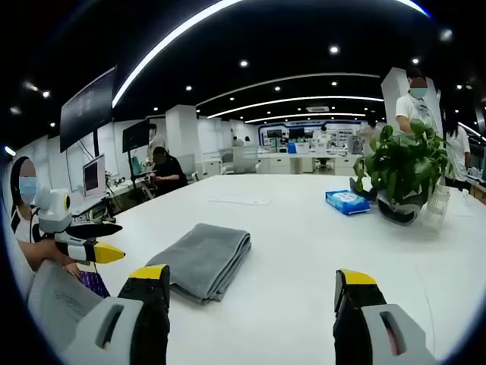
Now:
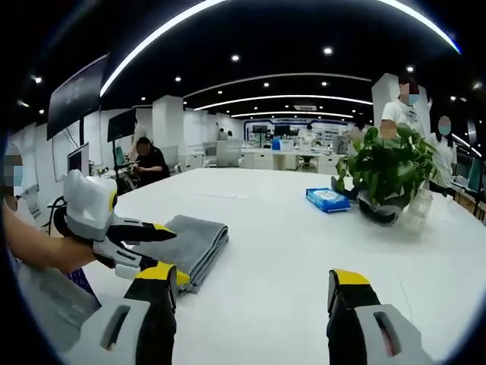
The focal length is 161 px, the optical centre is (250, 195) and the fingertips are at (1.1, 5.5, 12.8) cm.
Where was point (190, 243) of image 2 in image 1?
[212, 252]
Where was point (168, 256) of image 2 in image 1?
[191, 265]
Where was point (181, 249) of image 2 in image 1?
[203, 258]
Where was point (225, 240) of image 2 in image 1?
[247, 247]
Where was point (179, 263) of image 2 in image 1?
[201, 271]
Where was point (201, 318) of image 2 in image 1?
[224, 325]
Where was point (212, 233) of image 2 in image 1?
[234, 241]
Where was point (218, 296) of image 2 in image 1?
[240, 303]
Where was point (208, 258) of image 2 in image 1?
[231, 266]
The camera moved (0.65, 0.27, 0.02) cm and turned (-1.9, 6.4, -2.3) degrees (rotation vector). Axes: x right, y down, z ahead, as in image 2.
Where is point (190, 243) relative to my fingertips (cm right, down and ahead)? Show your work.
In image 1: (212, 252)
Lens distortion: small
With the camera's turn undone = (212, 252) rotated by (1.9, -6.4, 2.3) degrees = (191, 246)
Shift in y = 246 - 243 = 3 px, too small to triangulate
Depth ~ 28.8 cm
Right of the camera ~ -11.8 cm
Down from the camera ~ 9.4 cm
From the fingertips = (right, down, depth) - fingertips = (-11.8, 9.4, 28.8) - (1.1, 5.5, 12.8) = (-12.9, 3.9, 16.0) cm
Between the fingers? no
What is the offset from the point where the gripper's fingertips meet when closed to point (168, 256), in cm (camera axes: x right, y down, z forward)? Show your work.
In image 1: (191, 265)
Lens distortion: too large to triangulate
Depth ~ 25.0 cm
Right of the camera ~ -14.9 cm
Down from the camera ~ 11.1 cm
From the fingertips = (right, down, depth) - fingertips = (-14.9, 11.1, 25.0) - (1.1, 5.5, 12.8) = (-16.0, 5.6, 12.2) cm
Between the fingers? no
